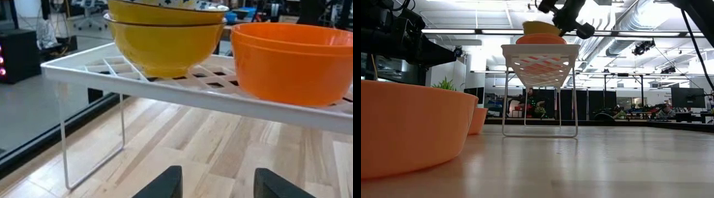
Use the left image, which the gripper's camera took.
tool tip to the rack at x=271, y=112 (inches)	6
